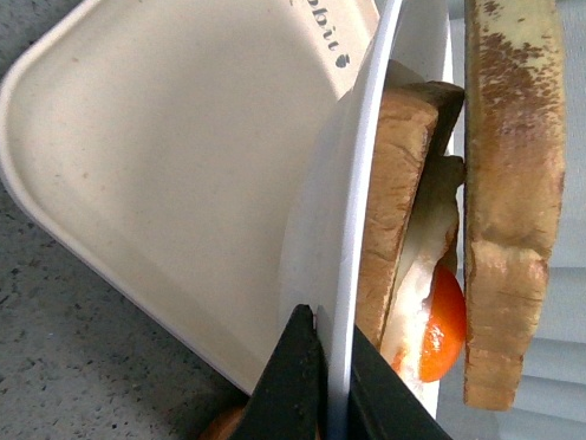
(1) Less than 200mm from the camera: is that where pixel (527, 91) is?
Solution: yes
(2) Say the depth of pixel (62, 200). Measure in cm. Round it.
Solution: 14cm
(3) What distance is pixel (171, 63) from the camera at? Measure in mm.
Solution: 191mm
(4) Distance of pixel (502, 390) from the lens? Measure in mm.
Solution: 132mm
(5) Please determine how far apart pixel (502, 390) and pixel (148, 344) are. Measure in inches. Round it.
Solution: 5in
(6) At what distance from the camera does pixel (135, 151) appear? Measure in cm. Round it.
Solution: 17cm
